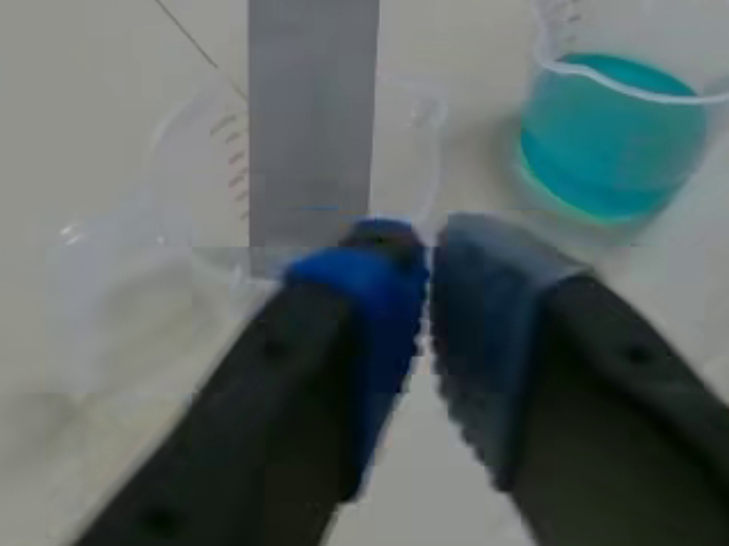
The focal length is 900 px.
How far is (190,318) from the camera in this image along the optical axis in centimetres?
35.6

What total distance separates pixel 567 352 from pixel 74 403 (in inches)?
10.86

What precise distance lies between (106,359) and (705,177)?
0.884 feet

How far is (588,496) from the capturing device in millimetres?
93

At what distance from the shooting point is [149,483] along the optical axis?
74mm

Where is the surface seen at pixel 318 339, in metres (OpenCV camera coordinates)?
(-0.005, 0.007, 0.096)

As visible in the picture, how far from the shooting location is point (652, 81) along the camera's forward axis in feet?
1.313

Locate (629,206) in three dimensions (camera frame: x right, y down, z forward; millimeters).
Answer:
(112, -28, 382)

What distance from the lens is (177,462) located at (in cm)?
7.6

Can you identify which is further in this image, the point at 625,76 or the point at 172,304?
the point at 625,76

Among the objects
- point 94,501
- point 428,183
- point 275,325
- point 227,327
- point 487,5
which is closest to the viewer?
point 275,325

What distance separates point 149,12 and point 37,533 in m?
0.258

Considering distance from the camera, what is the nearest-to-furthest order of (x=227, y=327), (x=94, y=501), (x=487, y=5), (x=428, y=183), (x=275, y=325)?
(x=275, y=325)
(x=94, y=501)
(x=227, y=327)
(x=428, y=183)
(x=487, y=5)

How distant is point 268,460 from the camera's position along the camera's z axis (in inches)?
3.09

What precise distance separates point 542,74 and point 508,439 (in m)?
0.263

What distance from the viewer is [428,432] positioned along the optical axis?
336mm

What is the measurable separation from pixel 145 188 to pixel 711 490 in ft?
1.123

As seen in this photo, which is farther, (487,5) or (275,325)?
(487,5)

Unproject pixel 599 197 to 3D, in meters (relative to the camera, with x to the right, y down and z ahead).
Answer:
(0.098, -0.032, 0.376)

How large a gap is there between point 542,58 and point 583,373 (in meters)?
0.272

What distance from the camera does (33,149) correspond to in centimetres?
39.7

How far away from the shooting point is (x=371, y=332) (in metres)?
0.107

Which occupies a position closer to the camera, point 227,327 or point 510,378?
point 510,378
